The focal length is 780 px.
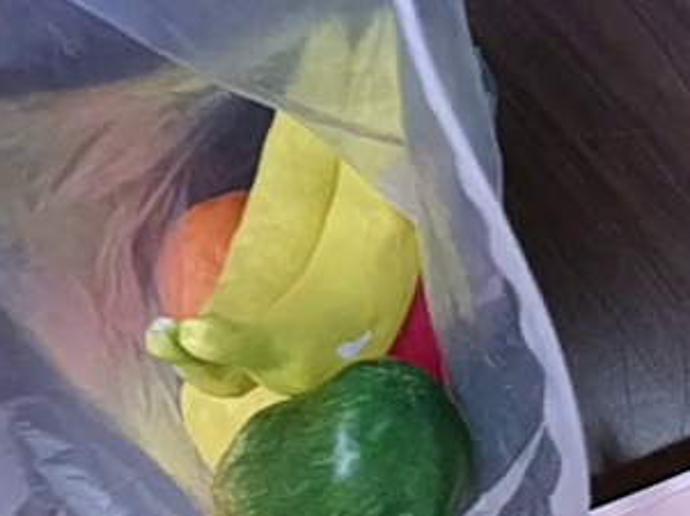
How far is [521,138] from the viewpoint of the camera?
369mm

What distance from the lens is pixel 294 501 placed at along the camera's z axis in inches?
8.59

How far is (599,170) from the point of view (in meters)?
0.35

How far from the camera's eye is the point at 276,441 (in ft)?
0.73

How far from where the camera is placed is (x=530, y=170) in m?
0.36

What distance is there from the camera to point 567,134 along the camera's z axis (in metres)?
0.36

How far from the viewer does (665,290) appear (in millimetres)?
331

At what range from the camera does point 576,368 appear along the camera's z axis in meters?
0.34
